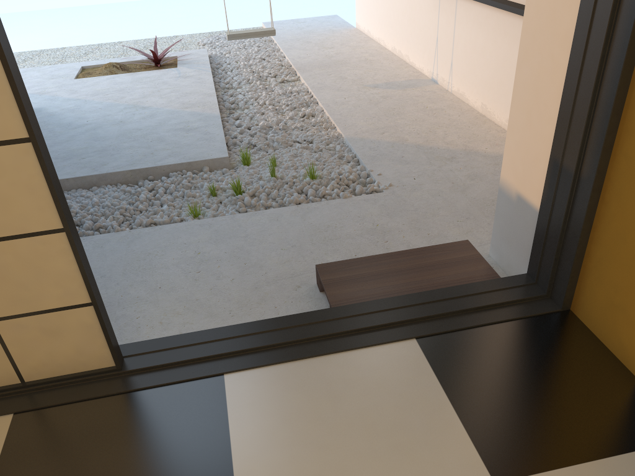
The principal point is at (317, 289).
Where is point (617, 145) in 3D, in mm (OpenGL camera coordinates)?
(877, 421, -1601)

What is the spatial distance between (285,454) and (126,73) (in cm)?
511

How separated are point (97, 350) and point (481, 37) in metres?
3.47

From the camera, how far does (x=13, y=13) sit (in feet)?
48.7

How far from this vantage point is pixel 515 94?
2.09m

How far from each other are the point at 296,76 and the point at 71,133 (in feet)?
7.62

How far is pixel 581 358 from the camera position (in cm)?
177

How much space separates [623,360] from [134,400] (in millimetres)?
1553

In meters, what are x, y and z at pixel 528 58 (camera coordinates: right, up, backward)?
(0.76, 0.83, -1.97)

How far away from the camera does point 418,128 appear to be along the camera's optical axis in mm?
3918

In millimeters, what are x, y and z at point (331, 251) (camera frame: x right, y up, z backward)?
(67, 182, -2638)

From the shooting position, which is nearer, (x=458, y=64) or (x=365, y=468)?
(x=365, y=468)

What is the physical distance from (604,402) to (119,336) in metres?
1.76

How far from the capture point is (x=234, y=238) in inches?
110

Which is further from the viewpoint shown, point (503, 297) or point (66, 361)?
point (503, 297)

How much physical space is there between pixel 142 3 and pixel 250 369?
631 inches

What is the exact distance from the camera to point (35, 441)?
162cm

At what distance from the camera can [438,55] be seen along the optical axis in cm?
467

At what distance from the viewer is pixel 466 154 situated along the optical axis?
137 inches

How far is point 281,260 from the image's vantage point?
2600mm

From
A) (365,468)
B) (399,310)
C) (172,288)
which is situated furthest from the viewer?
(172,288)

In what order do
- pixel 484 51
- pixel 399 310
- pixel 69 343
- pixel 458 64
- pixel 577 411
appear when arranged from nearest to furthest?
pixel 577 411
pixel 69 343
pixel 399 310
pixel 484 51
pixel 458 64

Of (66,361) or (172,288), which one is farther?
(172,288)
